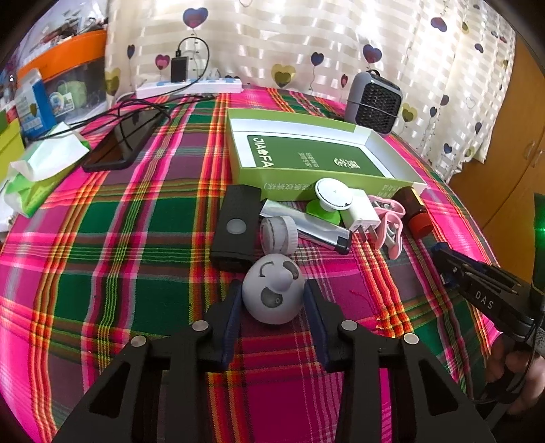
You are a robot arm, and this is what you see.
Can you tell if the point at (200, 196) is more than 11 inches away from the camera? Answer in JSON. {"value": false}
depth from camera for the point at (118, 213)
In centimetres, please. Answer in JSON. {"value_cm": 14.5}
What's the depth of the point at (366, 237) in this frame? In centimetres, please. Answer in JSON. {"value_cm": 16.3}
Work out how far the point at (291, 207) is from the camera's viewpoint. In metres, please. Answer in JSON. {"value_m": 0.170}
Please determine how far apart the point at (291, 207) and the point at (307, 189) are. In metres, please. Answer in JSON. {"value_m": 0.025}
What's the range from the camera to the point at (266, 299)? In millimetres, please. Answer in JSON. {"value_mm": 109}
